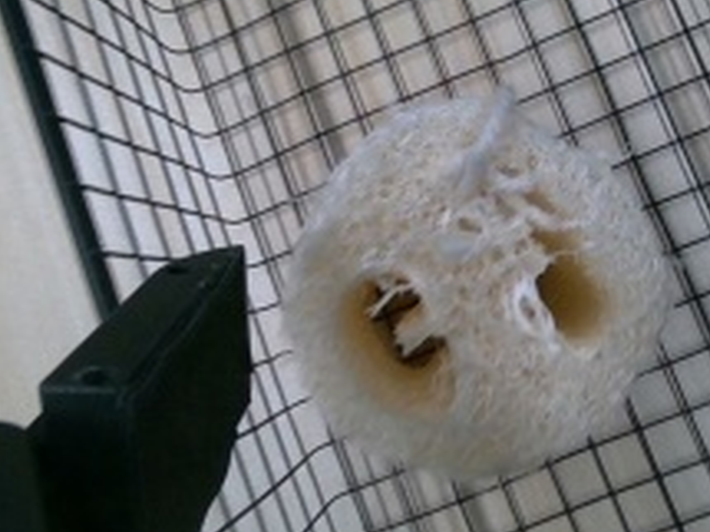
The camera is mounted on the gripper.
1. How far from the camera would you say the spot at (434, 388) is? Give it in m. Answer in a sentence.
Its depth is about 0.118 metres.
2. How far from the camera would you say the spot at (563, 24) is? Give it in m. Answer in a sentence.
Its depth is about 0.189 metres.
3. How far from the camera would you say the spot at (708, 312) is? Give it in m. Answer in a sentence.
Its depth is about 0.180 metres.
